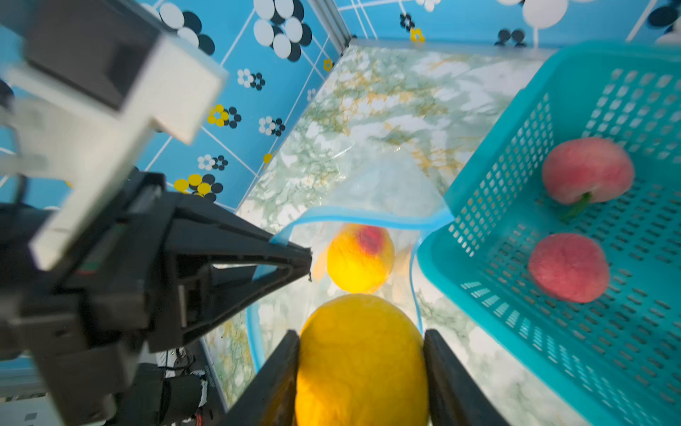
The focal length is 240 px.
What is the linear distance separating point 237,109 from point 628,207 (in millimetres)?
681

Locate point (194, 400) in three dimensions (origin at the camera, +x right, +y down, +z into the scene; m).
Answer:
(-0.273, 0.306, 0.406)

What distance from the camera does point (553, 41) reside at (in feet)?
1.16

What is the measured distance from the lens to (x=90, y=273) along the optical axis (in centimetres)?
8.4

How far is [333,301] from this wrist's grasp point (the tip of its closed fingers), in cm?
1.8

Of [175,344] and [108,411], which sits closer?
[108,411]

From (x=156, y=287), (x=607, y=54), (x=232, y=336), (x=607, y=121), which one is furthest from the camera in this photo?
(x=232, y=336)

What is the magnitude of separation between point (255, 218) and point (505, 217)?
1.557ft

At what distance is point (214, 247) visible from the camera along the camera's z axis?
4.74 inches

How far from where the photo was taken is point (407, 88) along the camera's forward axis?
0.47 meters

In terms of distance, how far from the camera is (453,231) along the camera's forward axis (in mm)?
250

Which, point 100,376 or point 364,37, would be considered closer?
point 100,376

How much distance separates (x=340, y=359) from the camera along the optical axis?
0.262 feet

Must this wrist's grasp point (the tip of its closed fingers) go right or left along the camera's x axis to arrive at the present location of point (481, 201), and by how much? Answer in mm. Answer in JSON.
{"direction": "right", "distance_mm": 137}

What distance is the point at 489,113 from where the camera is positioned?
14.48 inches

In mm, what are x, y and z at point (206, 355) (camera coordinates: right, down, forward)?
(-279, 261, 451)

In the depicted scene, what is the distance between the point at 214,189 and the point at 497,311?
63.1 centimetres

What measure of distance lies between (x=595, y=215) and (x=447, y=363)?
1.004 feet

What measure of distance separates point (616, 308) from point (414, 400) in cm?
28.2

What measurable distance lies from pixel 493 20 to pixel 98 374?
55.5cm

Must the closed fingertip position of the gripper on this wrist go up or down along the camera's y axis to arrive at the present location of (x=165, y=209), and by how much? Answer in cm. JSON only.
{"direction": "up", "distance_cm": 5.0}

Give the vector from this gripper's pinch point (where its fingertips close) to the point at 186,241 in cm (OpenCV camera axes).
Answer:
(-8.1, -3.6, 1.9)

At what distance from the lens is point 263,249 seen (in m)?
0.14

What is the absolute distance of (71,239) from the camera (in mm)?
89

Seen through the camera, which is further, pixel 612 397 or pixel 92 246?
pixel 612 397

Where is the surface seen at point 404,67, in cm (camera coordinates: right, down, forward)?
(10.5, -27.2, 49.3)

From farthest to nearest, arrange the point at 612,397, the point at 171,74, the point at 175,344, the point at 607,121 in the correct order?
the point at 607,121 > the point at 612,397 > the point at 175,344 > the point at 171,74
